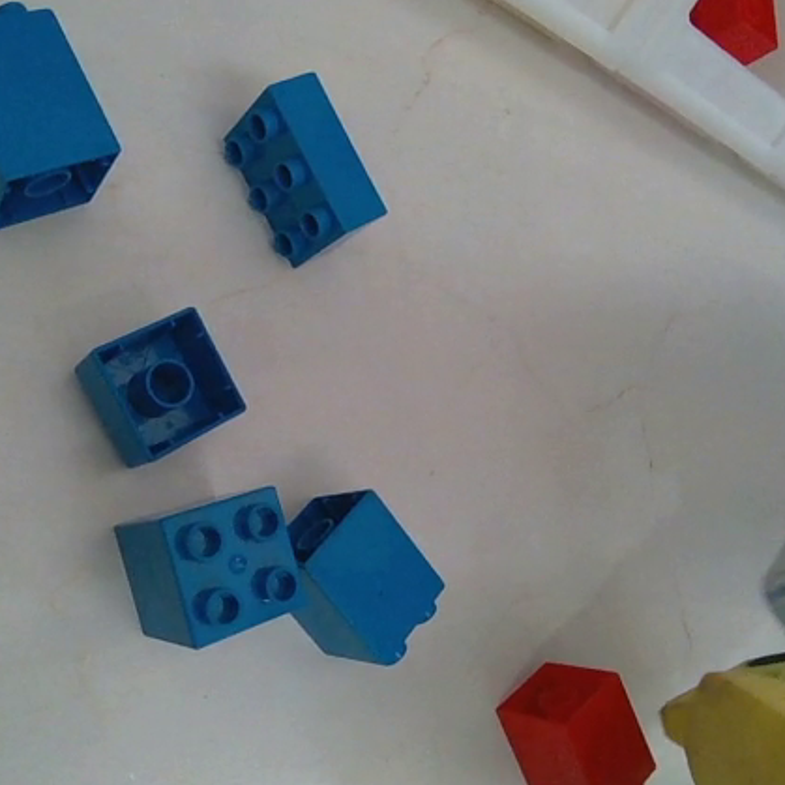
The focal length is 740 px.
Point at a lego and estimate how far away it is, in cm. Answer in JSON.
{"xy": [158, 385], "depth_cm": 19.3}
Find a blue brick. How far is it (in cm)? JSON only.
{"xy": [291, 148], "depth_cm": 21.5}
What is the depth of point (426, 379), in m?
0.266
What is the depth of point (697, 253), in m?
0.369
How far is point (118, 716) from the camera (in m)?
0.194
